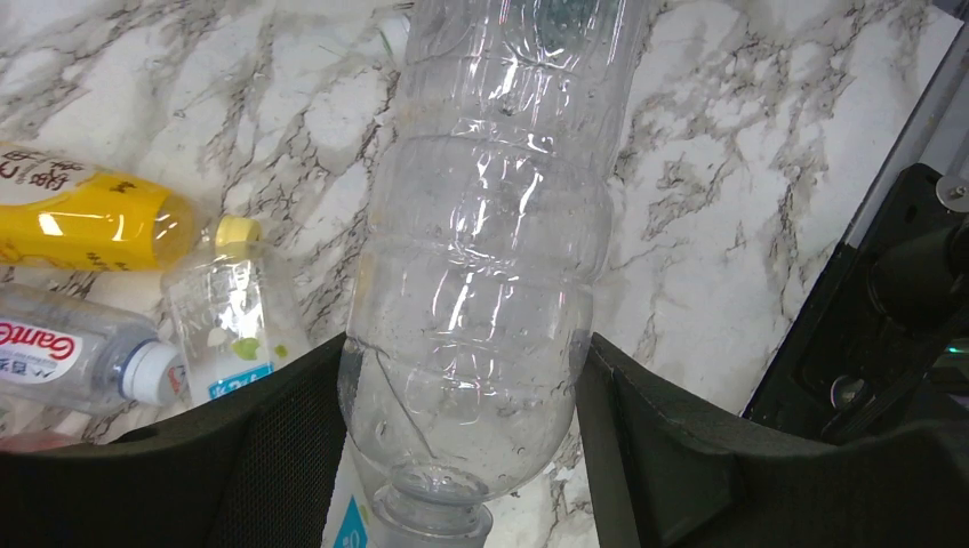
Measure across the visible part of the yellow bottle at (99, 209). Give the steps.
True size ≈ 5.5 cm
Edge pixels: (95, 269), (103, 169)
Size in the image = √((103 - 95)² + (269 - 169)²) = 100 px
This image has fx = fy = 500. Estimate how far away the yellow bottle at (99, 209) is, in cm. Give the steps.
Distance from the camera = focal length · true size / size in the image = 500 · 5.5 / 100 = 27.5 cm
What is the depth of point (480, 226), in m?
0.105
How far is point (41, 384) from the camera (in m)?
0.237
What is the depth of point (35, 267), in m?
0.274
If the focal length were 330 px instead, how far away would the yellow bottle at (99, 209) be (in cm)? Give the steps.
Distance from the camera = focal length · true size / size in the image = 330 · 5.5 / 100 = 18.1 cm
